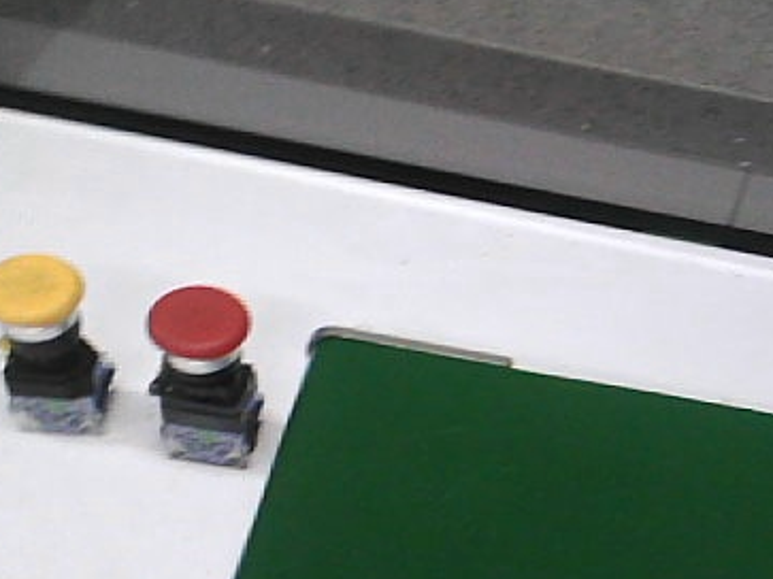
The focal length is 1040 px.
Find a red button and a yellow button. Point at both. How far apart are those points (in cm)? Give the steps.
Red button: pixel (199, 324), depth ≈ 39.7 cm
Yellow button: pixel (28, 288), depth ≈ 39.6 cm
Difference across the image ≈ 6.5 cm
Depth difference = 39.7 - 39.6 = 0.1 cm
Straight-line distance = √(difference across the image² + depth difference²) = √(6.5² + 0.1²) = 6.5 cm
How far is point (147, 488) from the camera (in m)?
0.434
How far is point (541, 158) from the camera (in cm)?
56.5
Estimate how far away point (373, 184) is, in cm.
58.5
